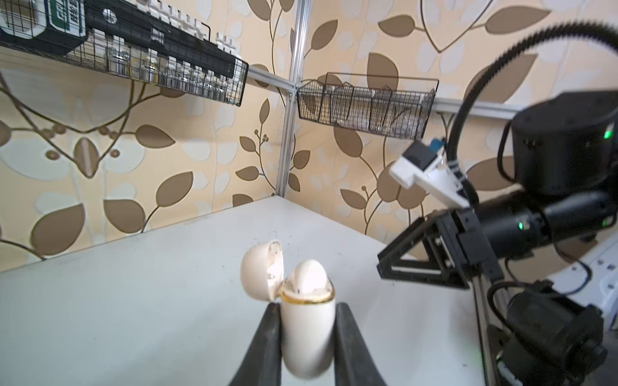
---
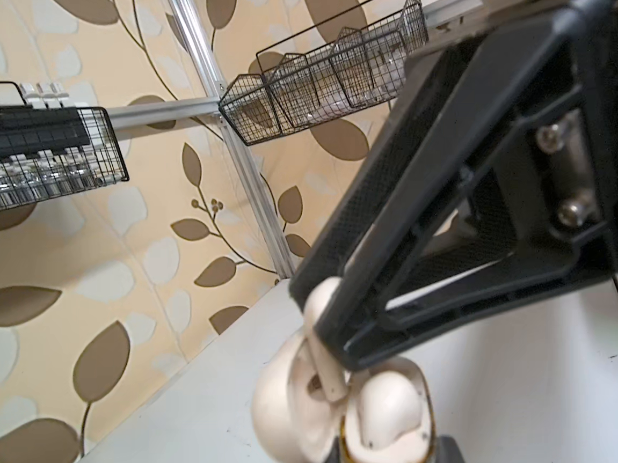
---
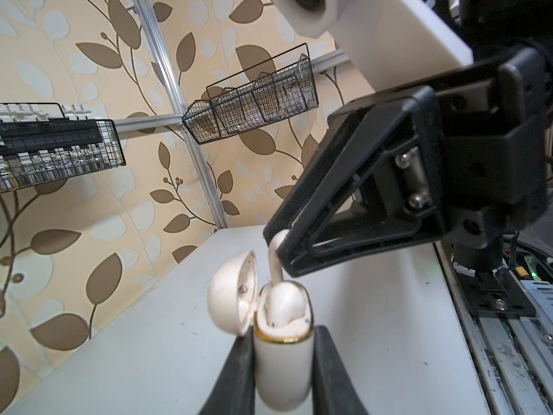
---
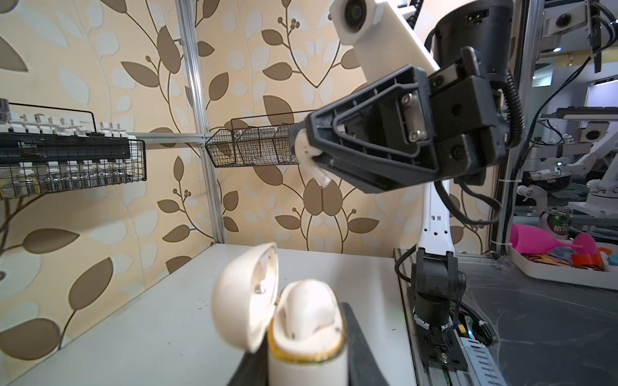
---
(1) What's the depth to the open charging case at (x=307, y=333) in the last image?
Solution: Approximately 2.3 inches.
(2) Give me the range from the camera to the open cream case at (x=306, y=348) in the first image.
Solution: Approximately 2.8 inches.
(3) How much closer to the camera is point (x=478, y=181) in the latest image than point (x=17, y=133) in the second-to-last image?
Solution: 8.7 inches.
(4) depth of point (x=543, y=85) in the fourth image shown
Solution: Approximately 21.3 inches.
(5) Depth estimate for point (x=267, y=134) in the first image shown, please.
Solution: Approximately 32.1 inches.
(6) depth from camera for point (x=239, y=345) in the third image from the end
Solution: Approximately 27.6 inches.
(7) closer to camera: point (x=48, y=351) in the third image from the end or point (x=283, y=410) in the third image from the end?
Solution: Point (x=283, y=410) in the third image from the end.
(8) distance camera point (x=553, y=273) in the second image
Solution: Approximately 3.2 inches.
